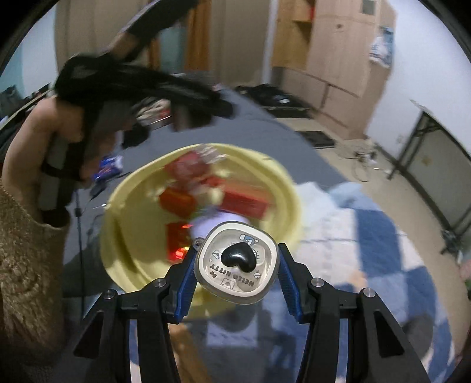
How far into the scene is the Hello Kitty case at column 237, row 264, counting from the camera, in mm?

Estimated at 88 millimetres.

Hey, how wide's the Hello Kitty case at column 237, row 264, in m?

0.044 metres, roughly.

